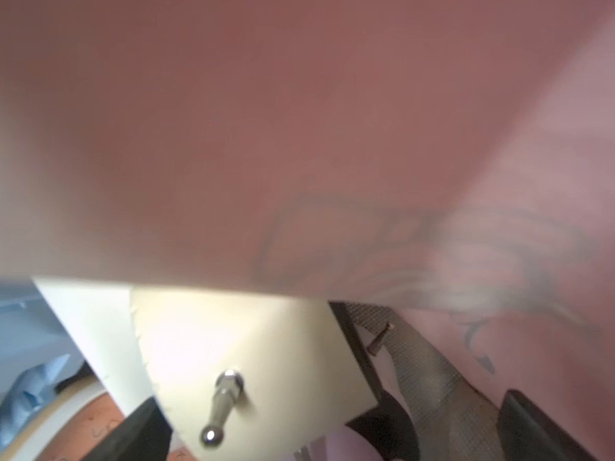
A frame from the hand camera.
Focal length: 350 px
Pixel 557,447 — depth?
Answer:
7.1 cm
Are the camera and pixel 243,412 separated by more than 7 cm? Return a boolean.
Answer:
True
Say which is more distant from the camera: the metal pin seen at 227,401 or pixel 139,390.
Answer:
Pixel 139,390
Determine whether pixel 549,412 or pixel 510,396 is closer to the camera.
Answer:
Pixel 510,396
